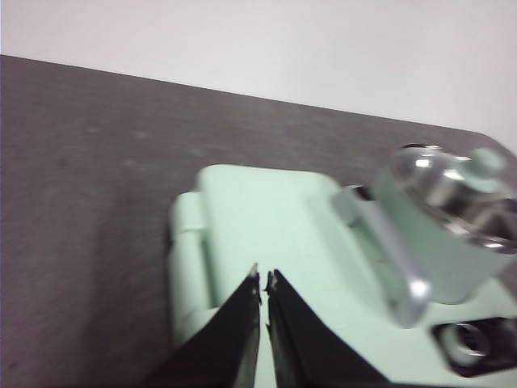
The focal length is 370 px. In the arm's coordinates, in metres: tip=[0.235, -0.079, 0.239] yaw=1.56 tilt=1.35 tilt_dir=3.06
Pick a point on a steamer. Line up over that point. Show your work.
Steamer: pixel (452, 234)
Where the gripper would land: below the image
Gap right in the image ≈ 0.192 m
Gap up in the image ≈ 0.165 m
Image right, in the arm's axes = (cos(yaw), sin(yaw)) = (cos(1.56), sin(1.56)) = (0.011, 1.000)
Image up, in the arm's axes = (-sin(yaw), cos(yaw)) = (-1.000, 0.011)
Move = gap right × image right + gap up × image up = 0.192 × (0.011, 1.000) + 0.165 × (-1.000, 0.011) = (-0.163, 0.194) m
Target = tip + move = (0.235, -0.079) + (-0.163, 0.194) = (0.072, 0.115) m
Length of the move = √((-0.163)² + 0.194²) = 0.253 m
Lined up before the move (within 0.02 m)? 0.253 ≥ 0.02, so no
